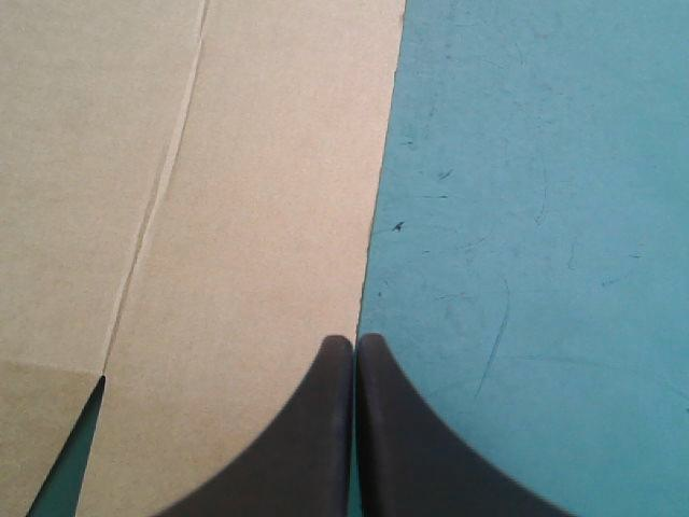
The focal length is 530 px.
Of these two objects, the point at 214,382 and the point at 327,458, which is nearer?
the point at 327,458

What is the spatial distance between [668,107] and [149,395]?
0.874 feet

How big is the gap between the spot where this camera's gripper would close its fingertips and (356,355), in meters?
0.018

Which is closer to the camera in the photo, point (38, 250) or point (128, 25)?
point (38, 250)

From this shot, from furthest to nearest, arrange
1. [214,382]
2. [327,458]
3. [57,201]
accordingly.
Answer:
1. [57,201]
2. [214,382]
3. [327,458]

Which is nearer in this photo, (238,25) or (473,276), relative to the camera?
(473,276)

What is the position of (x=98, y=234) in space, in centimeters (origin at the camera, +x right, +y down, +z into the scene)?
(-11.1, 0.0, 24.3)

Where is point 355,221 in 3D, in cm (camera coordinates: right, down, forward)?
(0.6, -0.5, 24.1)

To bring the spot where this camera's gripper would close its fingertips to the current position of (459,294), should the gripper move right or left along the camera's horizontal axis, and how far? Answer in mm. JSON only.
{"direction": "right", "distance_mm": 49}

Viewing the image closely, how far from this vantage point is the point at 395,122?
0.835 feet

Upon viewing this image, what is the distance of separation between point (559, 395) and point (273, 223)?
0.140 m

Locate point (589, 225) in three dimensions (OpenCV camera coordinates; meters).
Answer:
(0.109, -0.003, 0.236)

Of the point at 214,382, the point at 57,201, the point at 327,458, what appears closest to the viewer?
the point at 327,458

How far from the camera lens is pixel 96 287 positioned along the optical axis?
23.6cm

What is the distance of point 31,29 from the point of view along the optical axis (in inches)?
10.86

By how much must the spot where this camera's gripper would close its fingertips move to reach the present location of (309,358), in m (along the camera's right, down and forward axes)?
(-0.016, 0.021, 0.102)

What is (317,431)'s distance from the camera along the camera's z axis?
80mm

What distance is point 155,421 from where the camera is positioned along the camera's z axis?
21.9 cm

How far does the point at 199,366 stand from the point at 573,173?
186 mm

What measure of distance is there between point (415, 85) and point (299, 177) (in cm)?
7.3

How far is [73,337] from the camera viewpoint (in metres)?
0.230

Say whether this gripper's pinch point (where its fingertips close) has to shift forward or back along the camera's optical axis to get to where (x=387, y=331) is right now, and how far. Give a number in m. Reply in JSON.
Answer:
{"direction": "forward", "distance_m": 0.104}

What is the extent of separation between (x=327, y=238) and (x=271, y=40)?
10.8cm

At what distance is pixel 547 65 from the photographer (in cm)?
26.0

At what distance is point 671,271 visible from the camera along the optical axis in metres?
0.229

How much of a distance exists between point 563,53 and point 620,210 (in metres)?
0.083

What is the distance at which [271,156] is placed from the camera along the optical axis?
251mm
